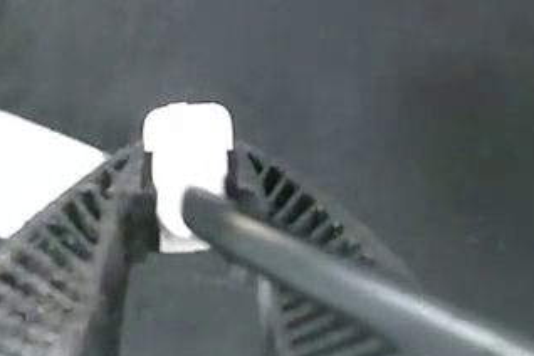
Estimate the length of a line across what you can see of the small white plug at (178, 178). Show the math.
Actual size: about 1.3 cm
Opposite edges: (151, 178), (227, 178)
Apparent size = 227 - 151 = 76 px
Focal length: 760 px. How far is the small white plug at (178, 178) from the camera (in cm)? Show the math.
Distance from the camera = focal length * actual size / apparent size = 760 * 1.3 / 76 = 13.0 cm
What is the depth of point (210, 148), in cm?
12.8
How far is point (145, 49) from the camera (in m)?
0.229
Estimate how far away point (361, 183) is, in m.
0.212
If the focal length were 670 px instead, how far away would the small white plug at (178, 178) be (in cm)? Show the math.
Distance from the camera = focal length * actual size / apparent size = 670 * 1.3 / 76 = 11.5 cm
